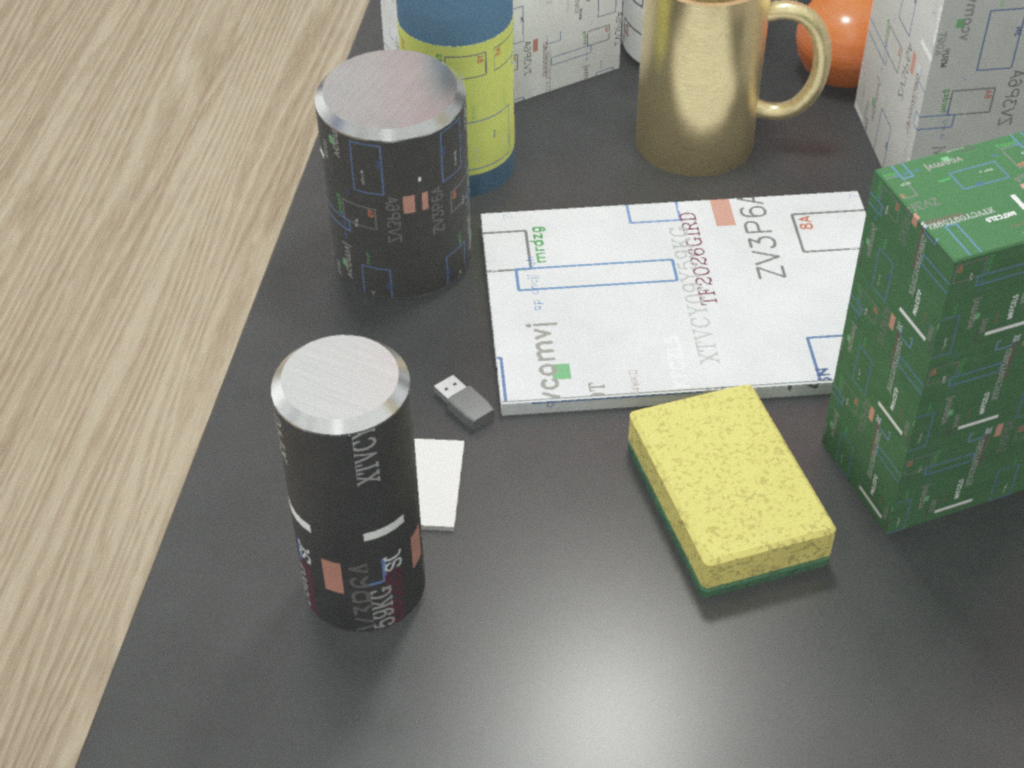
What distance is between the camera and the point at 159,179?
7.002 ft

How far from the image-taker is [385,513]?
0.632 meters

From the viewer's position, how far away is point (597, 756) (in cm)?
64.4

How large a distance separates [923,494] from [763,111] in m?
0.281

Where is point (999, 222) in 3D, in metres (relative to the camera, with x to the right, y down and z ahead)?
(0.189, -0.063, 0.619)

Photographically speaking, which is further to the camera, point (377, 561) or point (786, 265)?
point (786, 265)

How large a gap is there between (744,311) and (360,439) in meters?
0.284

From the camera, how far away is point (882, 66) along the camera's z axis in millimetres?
891

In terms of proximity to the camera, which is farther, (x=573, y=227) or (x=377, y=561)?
(x=573, y=227)

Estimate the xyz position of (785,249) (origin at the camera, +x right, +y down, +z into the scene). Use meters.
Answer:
(0.145, -0.071, 0.846)

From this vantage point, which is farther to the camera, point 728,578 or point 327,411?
point 728,578

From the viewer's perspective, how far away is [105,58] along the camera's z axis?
233.3 centimetres

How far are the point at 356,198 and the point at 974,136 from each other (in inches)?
13.11

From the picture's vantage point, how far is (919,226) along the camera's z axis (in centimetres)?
62.2

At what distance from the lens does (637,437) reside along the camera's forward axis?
2.423ft

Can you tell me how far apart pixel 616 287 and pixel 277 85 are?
1553 mm

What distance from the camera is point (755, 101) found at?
89.0cm

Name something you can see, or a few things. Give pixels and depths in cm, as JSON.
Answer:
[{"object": "sponge", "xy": [729, 490], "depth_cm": 70.8}]
